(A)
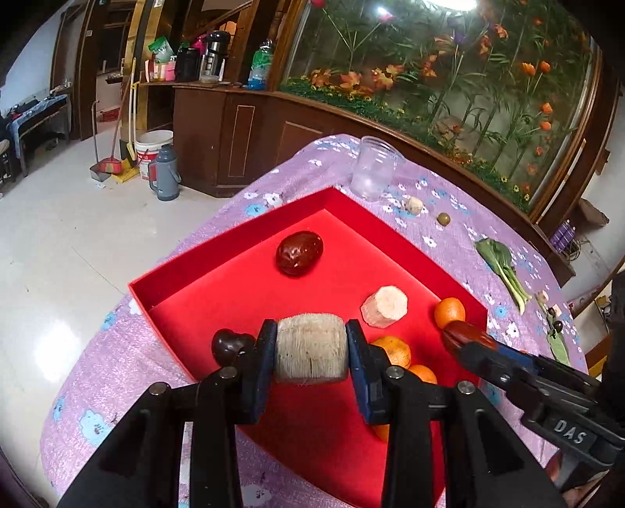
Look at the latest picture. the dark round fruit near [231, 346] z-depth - 12.5 centimetres.
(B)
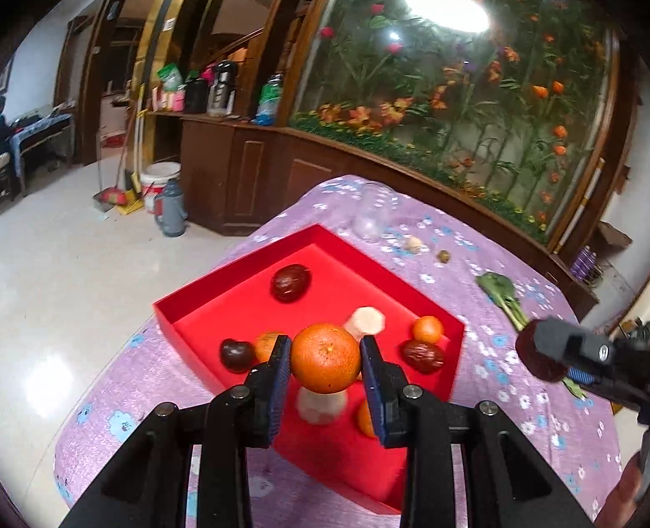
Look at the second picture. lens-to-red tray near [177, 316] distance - 19.3 centimetres.
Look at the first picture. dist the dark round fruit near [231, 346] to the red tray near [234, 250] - 9.1 centimetres.
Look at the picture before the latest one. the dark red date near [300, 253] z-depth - 19.1 centimetres.
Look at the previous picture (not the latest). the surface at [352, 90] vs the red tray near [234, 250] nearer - The red tray near [234, 250].
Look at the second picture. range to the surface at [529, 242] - 117.1 centimetres.
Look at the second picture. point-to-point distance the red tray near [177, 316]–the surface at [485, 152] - 152.6 centimetres.
